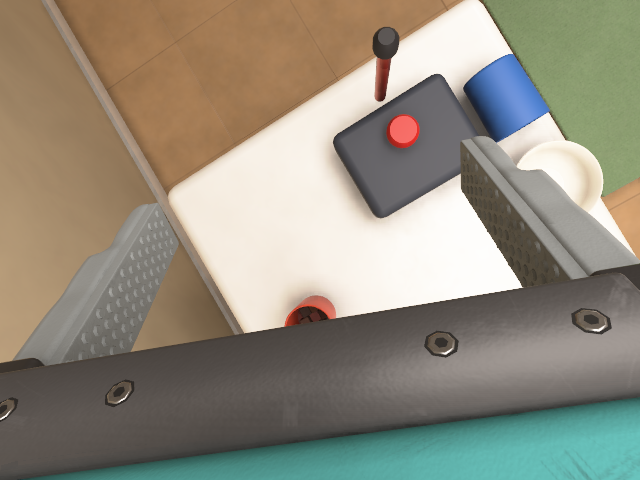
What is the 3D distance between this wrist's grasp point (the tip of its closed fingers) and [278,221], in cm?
51.2

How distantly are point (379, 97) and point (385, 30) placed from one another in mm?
163

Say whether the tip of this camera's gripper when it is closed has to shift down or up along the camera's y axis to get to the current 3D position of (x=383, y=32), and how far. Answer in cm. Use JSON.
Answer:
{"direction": "up", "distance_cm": 18.0}

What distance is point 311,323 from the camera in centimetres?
6.8

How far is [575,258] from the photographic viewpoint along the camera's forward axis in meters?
0.084

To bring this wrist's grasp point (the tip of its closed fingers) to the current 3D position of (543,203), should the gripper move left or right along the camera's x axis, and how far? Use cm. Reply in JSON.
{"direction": "right", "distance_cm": 5.9}

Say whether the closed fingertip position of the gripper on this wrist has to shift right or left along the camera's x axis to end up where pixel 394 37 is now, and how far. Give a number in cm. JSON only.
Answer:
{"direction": "right", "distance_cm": 7.4}

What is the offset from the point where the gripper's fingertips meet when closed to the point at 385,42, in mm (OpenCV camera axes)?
(66, -170, 232)

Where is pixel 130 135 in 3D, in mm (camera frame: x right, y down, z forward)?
(-734, -405, 1569)

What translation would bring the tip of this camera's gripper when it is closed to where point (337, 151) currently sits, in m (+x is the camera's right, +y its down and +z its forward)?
(0.029, -0.111, 0.433)

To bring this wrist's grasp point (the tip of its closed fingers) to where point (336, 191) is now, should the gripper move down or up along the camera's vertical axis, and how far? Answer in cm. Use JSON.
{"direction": "up", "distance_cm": 6.1}

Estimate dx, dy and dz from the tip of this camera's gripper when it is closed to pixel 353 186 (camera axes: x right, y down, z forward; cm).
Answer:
(5.7, -6.8, 49.1)

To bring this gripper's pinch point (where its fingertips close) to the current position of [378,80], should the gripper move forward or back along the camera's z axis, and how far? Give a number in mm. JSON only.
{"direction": "forward", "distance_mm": 332}

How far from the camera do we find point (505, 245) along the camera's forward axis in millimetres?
113

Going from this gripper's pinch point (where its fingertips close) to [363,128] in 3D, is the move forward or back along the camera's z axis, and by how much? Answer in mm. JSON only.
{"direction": "forward", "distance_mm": 417}

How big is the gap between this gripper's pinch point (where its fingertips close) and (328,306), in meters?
0.471

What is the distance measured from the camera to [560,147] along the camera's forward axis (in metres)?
0.577

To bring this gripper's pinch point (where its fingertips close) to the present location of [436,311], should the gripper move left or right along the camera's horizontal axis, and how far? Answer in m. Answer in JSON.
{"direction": "right", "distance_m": 0.022}
